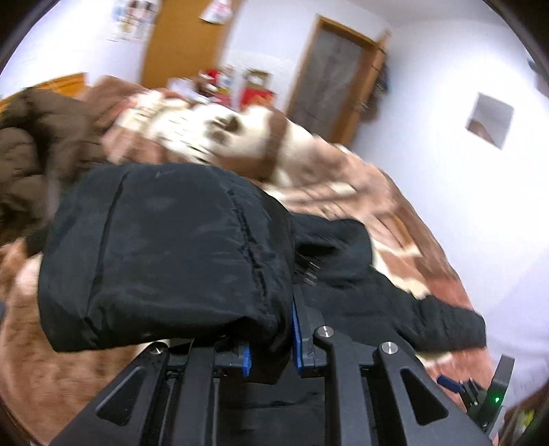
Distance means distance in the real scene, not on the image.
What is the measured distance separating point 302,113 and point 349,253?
8.697 ft

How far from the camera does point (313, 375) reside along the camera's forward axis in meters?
0.063

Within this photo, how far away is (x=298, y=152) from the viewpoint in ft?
1.877

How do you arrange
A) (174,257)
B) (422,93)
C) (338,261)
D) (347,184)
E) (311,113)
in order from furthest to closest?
(311,113) → (422,93) → (347,184) → (338,261) → (174,257)

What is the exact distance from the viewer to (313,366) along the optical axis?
0.199 feet

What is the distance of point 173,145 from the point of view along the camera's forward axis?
1.724 feet

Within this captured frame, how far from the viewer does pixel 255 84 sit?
1945 millimetres

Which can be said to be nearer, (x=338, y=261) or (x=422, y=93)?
(x=338, y=261)

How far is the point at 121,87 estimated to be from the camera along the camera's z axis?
0.489 metres

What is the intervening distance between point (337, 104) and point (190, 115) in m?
2.545

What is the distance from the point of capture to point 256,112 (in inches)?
21.29

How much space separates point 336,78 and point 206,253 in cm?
299.0

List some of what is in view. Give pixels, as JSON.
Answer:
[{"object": "brown coat", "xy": [31, 164]}, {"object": "white wall", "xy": [480, 171]}]

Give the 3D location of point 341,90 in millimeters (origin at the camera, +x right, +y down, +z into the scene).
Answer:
(924, -1921, 2200)

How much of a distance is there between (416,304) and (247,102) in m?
2.436

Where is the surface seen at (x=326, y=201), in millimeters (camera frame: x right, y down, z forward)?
(171, -106, 638)

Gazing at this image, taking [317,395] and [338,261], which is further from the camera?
[338,261]

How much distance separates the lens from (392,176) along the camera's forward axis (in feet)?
5.601
